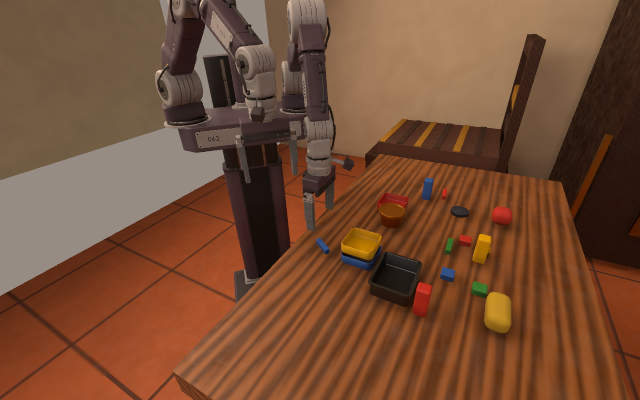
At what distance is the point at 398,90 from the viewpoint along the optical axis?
307.2 centimetres

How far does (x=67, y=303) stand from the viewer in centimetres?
180.9

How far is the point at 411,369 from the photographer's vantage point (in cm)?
60.1

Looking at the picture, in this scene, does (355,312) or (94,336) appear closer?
(355,312)

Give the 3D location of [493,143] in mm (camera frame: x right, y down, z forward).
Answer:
(1340, -437, 2287)

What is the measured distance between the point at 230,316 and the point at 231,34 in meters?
0.638

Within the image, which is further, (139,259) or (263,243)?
(139,259)

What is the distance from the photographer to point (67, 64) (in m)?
3.727

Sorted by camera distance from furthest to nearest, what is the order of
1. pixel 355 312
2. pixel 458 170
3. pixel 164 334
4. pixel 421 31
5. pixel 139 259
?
pixel 421 31, pixel 139 259, pixel 164 334, pixel 458 170, pixel 355 312

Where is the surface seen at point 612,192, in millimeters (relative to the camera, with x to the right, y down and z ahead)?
(1690, -43, 1710)

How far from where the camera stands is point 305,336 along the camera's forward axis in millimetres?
673

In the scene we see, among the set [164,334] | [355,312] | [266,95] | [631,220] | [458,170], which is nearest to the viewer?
[266,95]

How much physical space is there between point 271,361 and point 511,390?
0.470 meters

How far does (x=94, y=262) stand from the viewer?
2.126 metres

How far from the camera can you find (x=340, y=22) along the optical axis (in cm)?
303.9

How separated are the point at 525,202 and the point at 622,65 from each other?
4.664ft

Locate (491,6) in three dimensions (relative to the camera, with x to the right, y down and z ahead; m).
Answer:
(1.403, -1.583, 2.421)

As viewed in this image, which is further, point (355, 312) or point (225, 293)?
point (225, 293)

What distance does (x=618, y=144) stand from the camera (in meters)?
1.601

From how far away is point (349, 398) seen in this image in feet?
1.832

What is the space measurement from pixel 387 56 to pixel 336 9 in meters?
0.708

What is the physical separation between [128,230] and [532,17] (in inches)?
144.88

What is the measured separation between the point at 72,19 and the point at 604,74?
5.449m
